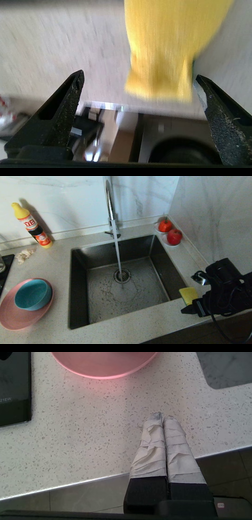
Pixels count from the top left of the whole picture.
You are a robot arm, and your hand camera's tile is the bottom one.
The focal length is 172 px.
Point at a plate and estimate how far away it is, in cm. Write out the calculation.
Position in the image: (93, 359)
Edges: (52, 354), (156, 354)
Apparent span = 156 - 52 = 104 px
Physical span ≈ 16.6 cm
Depth = focal length * physical span / apparent span = 172 * 16.6 / 104 = 27.5 cm
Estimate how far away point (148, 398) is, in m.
0.28
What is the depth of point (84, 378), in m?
0.30
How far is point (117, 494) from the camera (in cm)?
110.5
